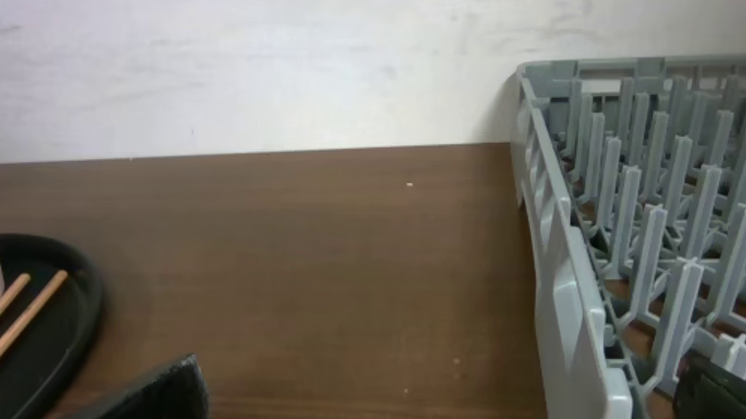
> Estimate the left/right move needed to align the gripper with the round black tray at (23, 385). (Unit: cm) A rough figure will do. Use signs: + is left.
+27
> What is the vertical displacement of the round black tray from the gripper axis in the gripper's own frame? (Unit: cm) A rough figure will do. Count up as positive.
-17
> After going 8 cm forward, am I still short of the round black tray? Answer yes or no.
Yes
